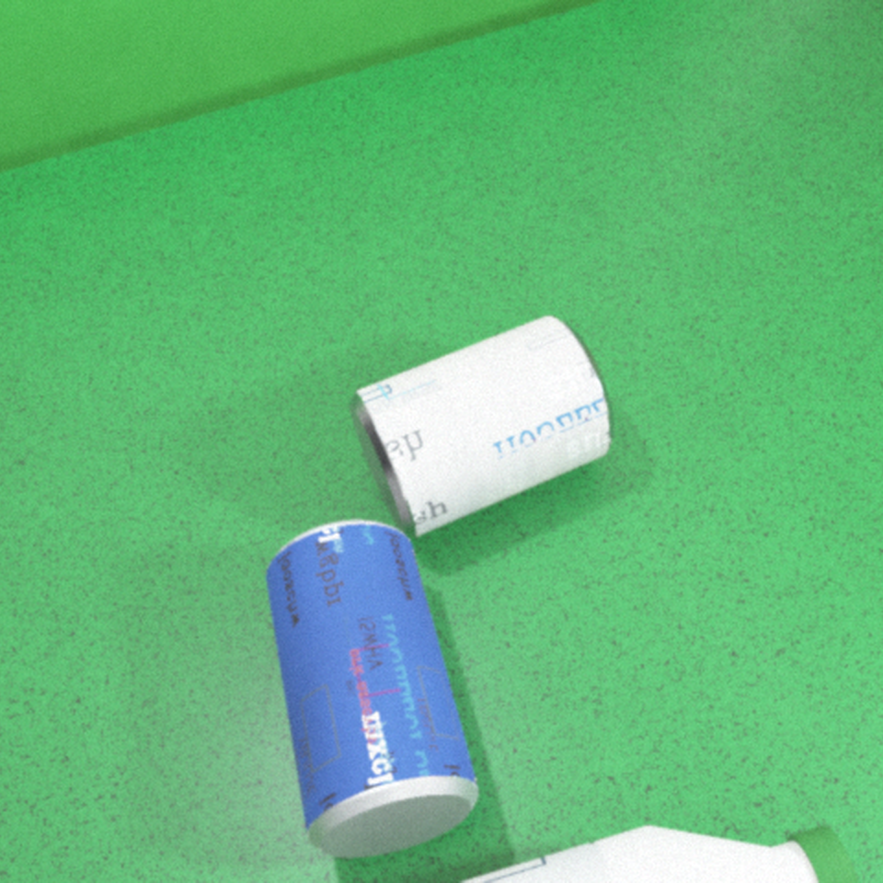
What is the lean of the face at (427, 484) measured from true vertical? About 28 deg.
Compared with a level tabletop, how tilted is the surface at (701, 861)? About 35 deg.
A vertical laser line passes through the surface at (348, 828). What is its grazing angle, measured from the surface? About 1 deg.
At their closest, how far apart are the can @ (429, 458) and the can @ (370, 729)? About 0.3 in.
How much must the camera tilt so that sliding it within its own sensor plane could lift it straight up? About 53 deg.
